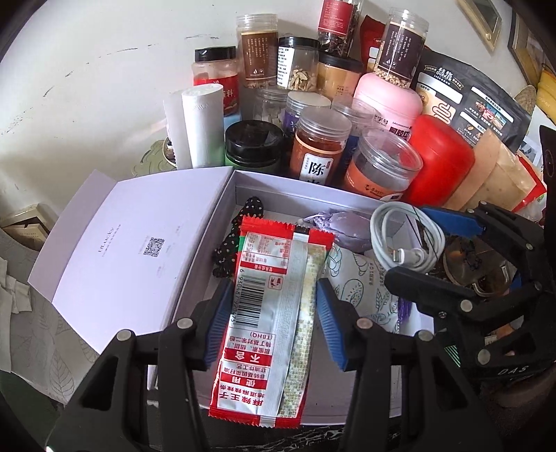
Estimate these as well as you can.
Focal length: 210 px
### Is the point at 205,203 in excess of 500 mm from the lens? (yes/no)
no

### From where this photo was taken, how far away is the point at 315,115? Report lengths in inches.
8.4

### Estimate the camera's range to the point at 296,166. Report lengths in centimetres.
25.0

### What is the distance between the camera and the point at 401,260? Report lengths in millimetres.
102

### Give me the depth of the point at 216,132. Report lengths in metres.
0.243

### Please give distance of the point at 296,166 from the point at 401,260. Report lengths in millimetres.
178

